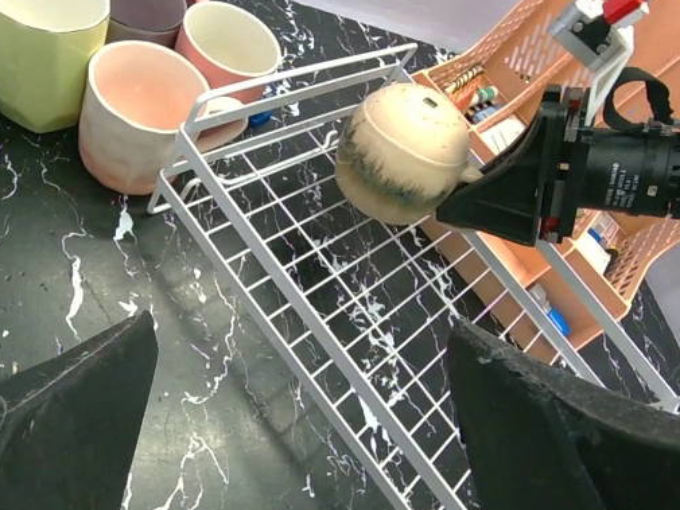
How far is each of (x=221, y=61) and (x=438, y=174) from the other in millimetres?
211

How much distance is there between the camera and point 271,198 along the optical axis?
496 mm

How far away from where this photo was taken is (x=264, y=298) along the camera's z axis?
0.443 metres

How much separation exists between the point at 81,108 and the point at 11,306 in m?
0.163

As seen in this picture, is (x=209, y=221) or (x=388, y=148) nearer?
(x=388, y=148)

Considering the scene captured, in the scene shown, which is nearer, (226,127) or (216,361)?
(216,361)

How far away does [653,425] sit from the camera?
7.7 cm

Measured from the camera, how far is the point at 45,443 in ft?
0.277

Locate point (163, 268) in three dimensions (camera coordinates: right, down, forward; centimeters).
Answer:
(-13.9, 1.1, 40.7)

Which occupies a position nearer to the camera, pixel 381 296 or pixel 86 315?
pixel 86 315

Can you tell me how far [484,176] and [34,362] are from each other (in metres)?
0.338

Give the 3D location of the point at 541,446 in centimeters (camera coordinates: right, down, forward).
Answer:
(3.4, 3.2, 9.0)

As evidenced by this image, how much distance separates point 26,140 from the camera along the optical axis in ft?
1.306

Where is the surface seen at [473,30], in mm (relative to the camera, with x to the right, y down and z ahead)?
(205, -348, 833)

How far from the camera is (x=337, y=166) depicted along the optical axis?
0.422 meters

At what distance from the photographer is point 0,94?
1.210 feet

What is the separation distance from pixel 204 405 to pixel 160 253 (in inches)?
4.91

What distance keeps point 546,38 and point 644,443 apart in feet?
2.510

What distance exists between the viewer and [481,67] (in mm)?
674

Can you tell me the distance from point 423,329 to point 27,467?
45.7 centimetres

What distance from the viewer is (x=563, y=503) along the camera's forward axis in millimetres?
82

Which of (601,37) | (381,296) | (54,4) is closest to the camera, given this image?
(601,37)

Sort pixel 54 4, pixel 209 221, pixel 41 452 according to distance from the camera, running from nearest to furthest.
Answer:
1. pixel 41 452
2. pixel 54 4
3. pixel 209 221
